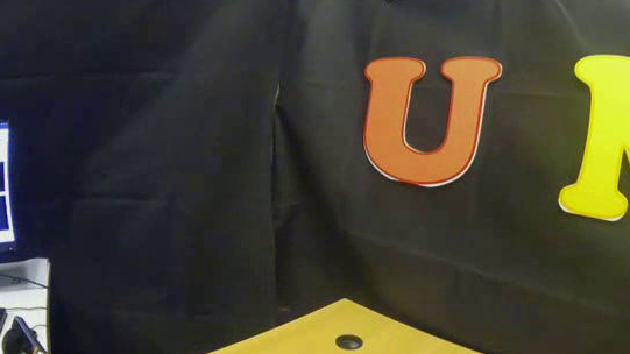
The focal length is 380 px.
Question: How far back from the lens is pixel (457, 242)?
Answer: Approximately 26.9 inches.

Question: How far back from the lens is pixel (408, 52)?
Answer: Approximately 30.8 inches.

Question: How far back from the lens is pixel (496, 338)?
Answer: Approximately 23.8 inches.

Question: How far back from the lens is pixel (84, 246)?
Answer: Approximately 36.6 inches.

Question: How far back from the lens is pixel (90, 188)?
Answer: Approximately 35.8 inches.

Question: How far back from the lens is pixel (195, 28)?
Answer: Approximately 36.4 inches.

